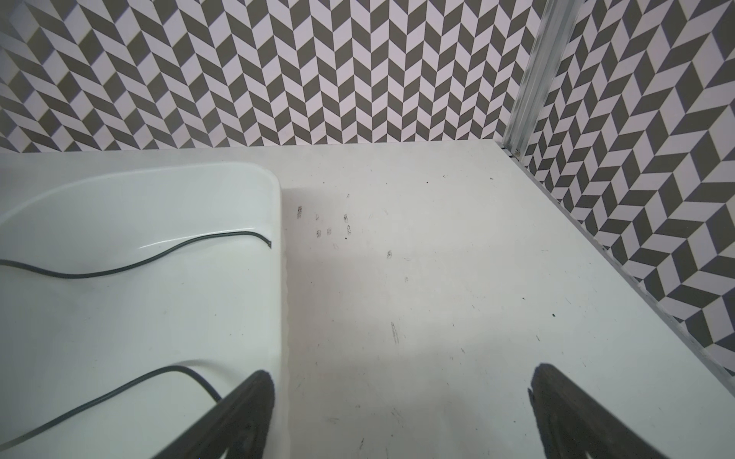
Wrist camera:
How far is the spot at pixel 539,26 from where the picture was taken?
roughly 38.6 centimetres
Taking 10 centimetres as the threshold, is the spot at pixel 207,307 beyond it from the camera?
yes
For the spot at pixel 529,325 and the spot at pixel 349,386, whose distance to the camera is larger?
the spot at pixel 529,325
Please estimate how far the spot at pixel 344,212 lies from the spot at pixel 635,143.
roughly 35.3 centimetres
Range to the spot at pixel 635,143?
roughly 30.0 centimetres
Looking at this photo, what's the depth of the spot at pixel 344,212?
roughly 32.1 centimetres
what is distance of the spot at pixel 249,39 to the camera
roughly 34.1 centimetres
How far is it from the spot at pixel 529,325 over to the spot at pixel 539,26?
roughly 42.1 centimetres
